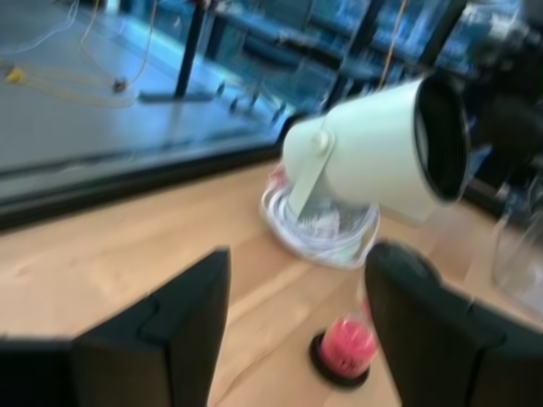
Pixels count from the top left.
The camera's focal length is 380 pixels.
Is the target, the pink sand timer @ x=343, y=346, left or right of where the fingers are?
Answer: Right
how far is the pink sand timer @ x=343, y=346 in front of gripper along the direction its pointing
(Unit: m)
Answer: 0.114 m
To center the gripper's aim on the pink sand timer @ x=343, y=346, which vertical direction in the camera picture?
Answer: Down
